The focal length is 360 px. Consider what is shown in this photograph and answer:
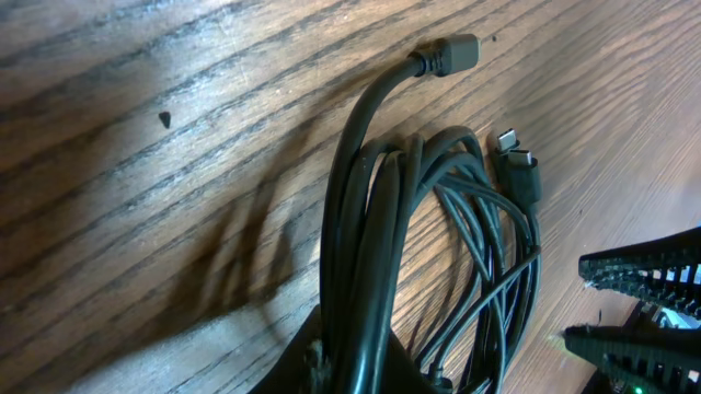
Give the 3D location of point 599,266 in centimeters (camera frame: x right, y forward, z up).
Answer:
(12.5, 17.7, -3.5)

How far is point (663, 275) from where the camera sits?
175 mm

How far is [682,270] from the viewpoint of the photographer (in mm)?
173

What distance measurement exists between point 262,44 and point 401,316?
0.364 feet

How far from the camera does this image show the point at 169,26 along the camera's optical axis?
0.070 metres

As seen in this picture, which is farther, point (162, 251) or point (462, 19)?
point (462, 19)

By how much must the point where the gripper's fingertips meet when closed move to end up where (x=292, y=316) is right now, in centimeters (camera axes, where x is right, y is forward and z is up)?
(-1.7, 1.3, -0.3)

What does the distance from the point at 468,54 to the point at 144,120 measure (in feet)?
0.332

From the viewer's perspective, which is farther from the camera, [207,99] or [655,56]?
[655,56]

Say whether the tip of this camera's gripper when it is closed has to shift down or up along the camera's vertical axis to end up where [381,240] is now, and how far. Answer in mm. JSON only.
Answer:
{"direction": "up", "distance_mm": 25}

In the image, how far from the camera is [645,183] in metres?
0.328

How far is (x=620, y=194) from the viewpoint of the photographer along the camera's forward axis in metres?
0.288

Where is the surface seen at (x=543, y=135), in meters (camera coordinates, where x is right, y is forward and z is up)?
(0.098, 0.179, 0.032)

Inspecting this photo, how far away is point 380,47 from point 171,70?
58mm

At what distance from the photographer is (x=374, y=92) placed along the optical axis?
0.098 meters

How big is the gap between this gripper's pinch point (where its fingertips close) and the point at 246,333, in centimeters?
2.9

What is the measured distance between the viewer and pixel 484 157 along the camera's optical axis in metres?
0.151

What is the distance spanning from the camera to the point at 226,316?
0.309 ft

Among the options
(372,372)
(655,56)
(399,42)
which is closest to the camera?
(372,372)

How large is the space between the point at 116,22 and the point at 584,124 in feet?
0.757

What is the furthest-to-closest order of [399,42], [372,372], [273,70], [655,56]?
1. [655,56]
2. [399,42]
3. [273,70]
4. [372,372]

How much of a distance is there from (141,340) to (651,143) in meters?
0.389

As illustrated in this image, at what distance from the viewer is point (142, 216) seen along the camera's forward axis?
76 millimetres

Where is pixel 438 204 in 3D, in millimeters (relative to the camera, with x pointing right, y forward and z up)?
(34, 139, -2)

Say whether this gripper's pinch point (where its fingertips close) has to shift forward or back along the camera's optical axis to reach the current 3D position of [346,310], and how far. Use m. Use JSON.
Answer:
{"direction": "back", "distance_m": 0.025}

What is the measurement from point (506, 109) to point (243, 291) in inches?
5.03
